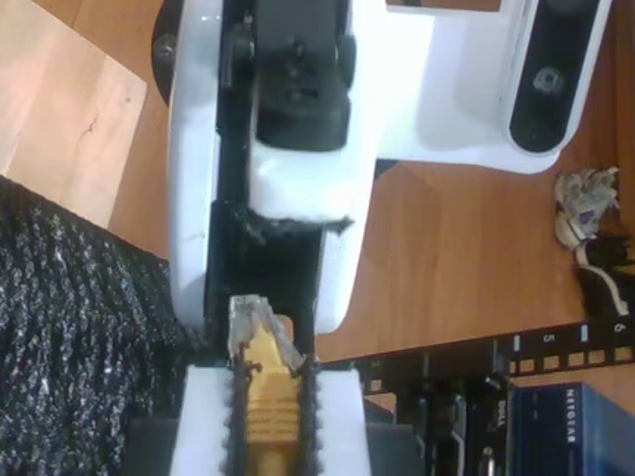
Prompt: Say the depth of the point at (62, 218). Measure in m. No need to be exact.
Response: 0.54 m

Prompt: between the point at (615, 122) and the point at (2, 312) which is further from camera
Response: the point at (615, 122)

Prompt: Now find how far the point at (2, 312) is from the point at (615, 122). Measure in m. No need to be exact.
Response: 3.14 m

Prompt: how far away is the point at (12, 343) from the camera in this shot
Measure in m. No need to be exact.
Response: 0.50 m

